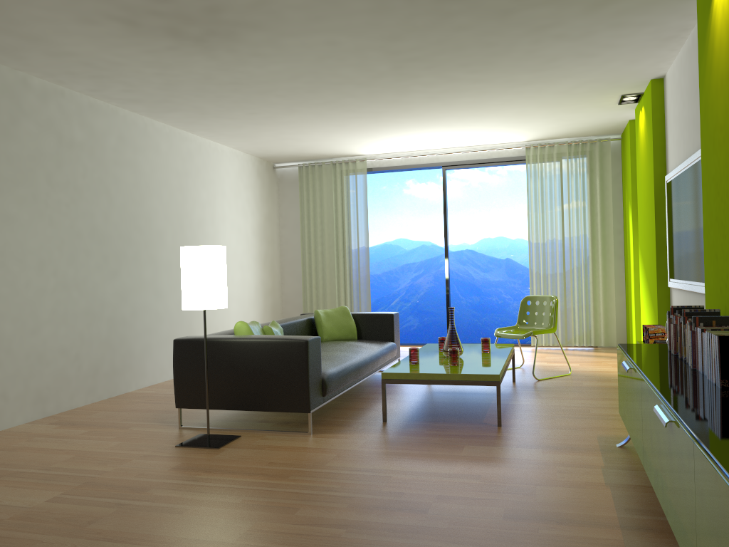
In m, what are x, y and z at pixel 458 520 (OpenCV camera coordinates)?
(0.40, 1.03, 2.65)

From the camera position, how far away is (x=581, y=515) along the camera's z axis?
2.66 metres

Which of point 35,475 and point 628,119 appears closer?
point 35,475

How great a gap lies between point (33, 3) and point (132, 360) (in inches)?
130

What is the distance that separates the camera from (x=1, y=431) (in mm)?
4455

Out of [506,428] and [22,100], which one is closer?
[506,428]

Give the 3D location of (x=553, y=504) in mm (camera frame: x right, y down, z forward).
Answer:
(835, 1020, 2788)

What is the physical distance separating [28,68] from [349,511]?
4.01m

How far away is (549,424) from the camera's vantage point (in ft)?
13.7

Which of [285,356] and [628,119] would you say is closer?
[285,356]

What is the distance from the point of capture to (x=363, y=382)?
19.5 ft

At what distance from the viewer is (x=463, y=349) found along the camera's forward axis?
502cm

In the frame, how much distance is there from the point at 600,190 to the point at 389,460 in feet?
18.1

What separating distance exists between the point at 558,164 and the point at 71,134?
5.57 m

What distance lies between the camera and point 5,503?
302 cm

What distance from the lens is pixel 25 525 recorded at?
2.73 metres

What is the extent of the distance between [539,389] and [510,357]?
1.38ft

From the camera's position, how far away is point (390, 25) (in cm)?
408

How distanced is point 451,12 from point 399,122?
9.41ft

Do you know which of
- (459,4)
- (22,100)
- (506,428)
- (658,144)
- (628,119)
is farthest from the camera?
(628,119)

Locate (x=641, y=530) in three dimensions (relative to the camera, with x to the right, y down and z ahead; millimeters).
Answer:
(1092, 1013, 2486)

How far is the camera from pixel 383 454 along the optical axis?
11.9 ft

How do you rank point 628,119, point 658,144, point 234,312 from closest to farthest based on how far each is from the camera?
point 658,144 → point 628,119 → point 234,312
